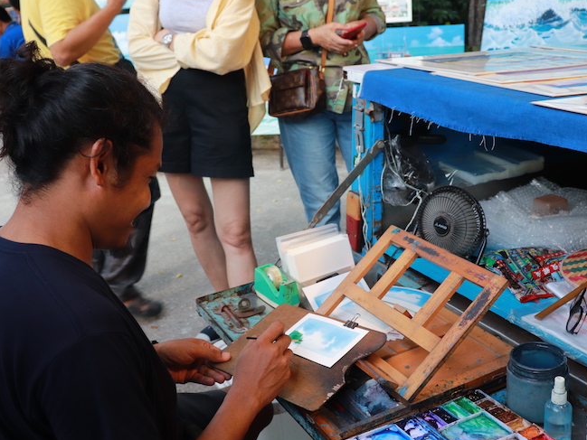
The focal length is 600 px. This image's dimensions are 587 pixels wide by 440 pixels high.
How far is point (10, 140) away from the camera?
3.48ft

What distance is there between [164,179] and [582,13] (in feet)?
13.1

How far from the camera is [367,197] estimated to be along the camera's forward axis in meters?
2.09

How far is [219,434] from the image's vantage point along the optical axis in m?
1.15

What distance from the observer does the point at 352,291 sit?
154cm

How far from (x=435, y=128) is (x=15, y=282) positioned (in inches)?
67.6

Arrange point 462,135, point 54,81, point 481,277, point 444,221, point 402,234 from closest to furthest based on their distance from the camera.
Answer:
1. point 54,81
2. point 481,277
3. point 402,234
4. point 444,221
5. point 462,135

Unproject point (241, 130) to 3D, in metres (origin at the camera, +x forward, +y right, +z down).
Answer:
(2.48, -0.22, -0.37)

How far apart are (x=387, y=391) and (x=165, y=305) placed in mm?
2428

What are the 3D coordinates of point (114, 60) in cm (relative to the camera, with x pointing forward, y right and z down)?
(284, -85, -76)

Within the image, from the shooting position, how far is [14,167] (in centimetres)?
109

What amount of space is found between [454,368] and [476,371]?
0.15 ft

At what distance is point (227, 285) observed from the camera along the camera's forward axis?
9.72 ft

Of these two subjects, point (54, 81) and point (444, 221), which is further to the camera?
point (444, 221)

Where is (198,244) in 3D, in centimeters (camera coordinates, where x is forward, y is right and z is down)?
(288, -45, 12)

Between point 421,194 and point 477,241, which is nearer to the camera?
point 477,241

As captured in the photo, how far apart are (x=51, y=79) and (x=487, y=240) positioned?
4.56ft

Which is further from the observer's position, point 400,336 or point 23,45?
point 400,336

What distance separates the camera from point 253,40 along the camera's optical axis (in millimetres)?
2408

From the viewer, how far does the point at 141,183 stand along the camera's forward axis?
113 cm

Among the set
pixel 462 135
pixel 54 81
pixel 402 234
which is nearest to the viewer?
pixel 54 81

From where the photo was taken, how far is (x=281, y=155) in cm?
568

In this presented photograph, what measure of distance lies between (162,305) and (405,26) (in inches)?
122
